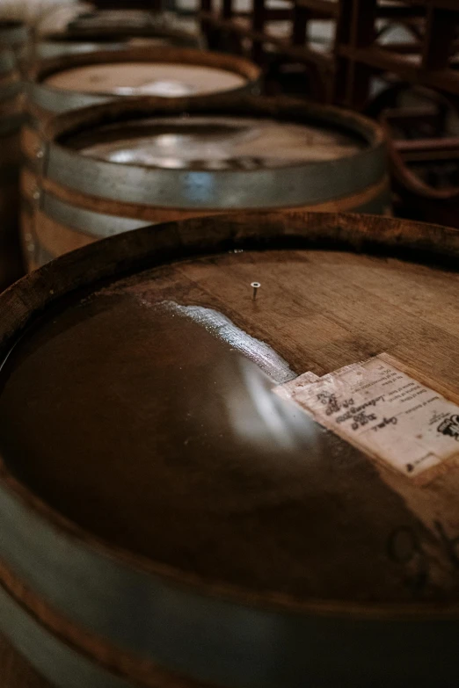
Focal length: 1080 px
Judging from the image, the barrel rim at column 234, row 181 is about 1.8 feet long.
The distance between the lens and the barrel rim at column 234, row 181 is 5.5 feet.
